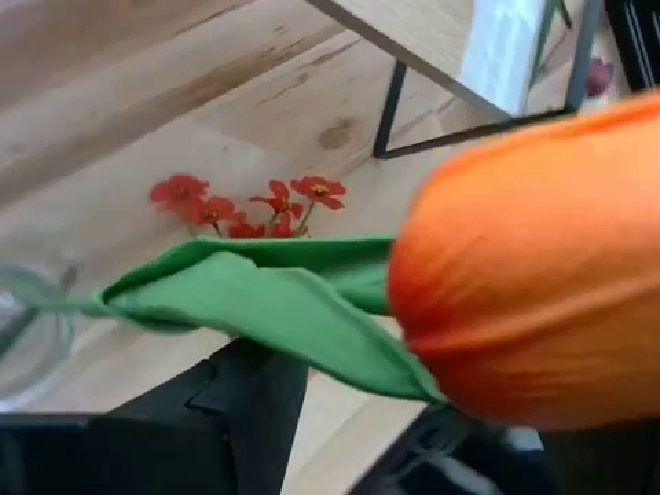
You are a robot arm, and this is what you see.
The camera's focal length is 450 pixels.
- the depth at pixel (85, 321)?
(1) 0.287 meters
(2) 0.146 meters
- 1
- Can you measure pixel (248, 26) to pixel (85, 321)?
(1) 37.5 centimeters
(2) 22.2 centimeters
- 2
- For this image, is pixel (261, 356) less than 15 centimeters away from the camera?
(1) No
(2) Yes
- 2
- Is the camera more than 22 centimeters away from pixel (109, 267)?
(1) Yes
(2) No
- 1
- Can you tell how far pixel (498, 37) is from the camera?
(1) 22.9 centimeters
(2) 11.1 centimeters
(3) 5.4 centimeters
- 1
